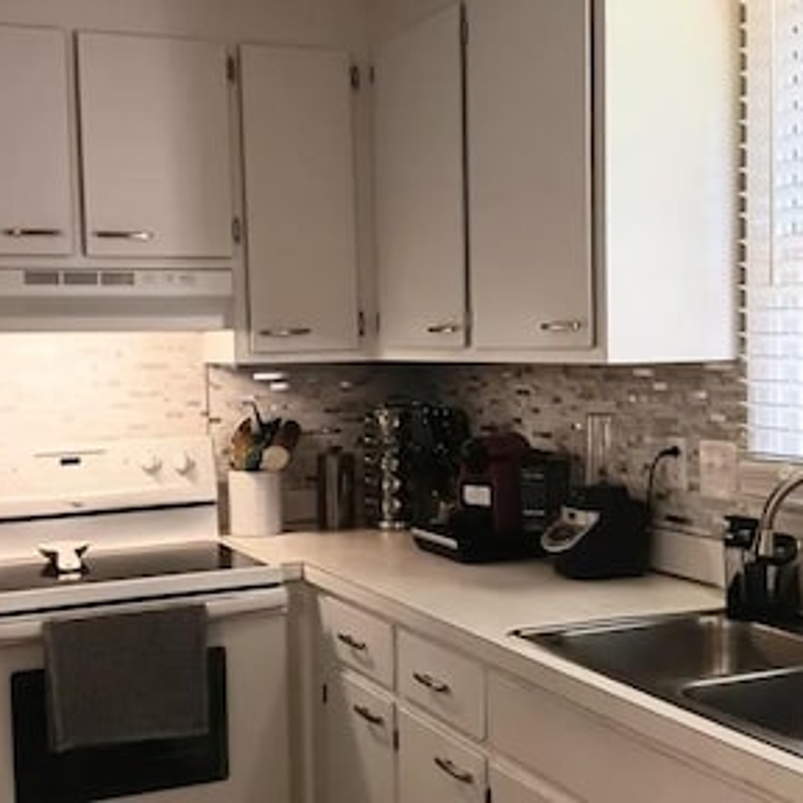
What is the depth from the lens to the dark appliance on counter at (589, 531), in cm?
289.3
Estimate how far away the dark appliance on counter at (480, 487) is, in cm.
320.1
